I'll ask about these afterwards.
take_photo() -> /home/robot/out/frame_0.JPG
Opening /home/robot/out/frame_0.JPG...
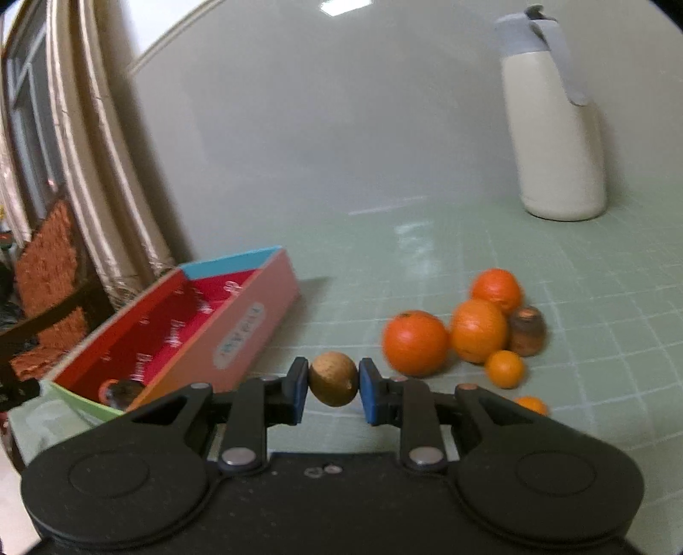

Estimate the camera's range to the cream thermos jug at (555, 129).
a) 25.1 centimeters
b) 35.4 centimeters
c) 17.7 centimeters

a

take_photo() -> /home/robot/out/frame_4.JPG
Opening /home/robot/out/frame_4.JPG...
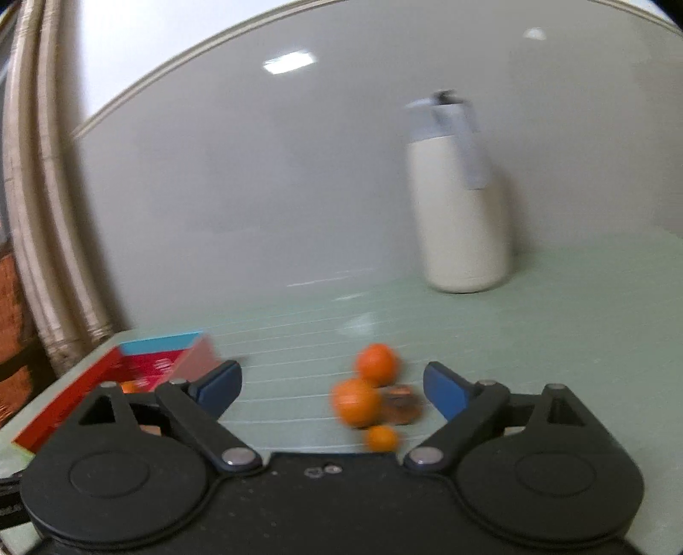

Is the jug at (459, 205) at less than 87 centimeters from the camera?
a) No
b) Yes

b

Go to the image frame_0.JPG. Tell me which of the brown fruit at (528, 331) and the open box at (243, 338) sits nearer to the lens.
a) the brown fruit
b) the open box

a

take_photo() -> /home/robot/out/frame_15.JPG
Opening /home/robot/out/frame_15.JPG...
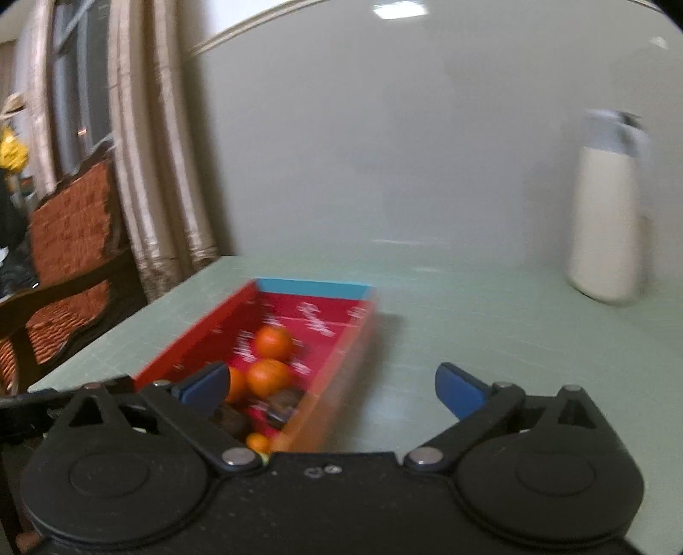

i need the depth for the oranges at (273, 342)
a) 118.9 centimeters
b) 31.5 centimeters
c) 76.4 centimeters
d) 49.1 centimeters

b

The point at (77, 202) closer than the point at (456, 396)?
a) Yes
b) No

b

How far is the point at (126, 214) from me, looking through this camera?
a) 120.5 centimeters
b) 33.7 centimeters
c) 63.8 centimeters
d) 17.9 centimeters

c

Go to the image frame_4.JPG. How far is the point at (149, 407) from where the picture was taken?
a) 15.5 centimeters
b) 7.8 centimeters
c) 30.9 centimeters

b

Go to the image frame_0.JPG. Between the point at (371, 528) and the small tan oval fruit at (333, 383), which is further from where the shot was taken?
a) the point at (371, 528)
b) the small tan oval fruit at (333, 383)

b

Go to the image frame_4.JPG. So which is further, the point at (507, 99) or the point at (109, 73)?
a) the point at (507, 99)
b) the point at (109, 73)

b

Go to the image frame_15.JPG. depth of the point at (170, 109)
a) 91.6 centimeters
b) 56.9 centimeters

b

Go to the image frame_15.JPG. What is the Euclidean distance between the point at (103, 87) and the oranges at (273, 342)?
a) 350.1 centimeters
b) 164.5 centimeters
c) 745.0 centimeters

b

